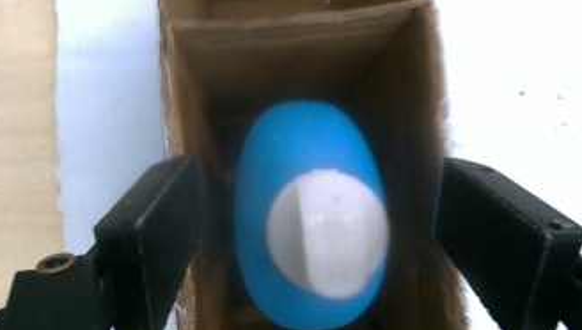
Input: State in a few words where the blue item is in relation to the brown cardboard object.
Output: Inside the cardboard box
Input: What distance is there between the white cap located at [329, 236] and the blue bottle located at [313, 217]?
Output: About 6 millimeters
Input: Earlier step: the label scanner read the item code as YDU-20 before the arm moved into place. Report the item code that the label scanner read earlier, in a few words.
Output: YDU-20
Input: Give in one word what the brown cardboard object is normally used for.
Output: Storage
Input: Does the white cap located at [329, 236] fall at a range of less than 160 millimeters from the camera? Reply YES or NO.
Output: YES
Input: Relative to the blue bottle located at [313, 217], how far back does the surface at [506, 169] sit?
Output: About 211 millimeters
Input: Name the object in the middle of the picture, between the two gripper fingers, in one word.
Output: Bottle
Input: The surface at [201, 144] and the surface at [449, 185]: distance?
Output: About 117 millimeters
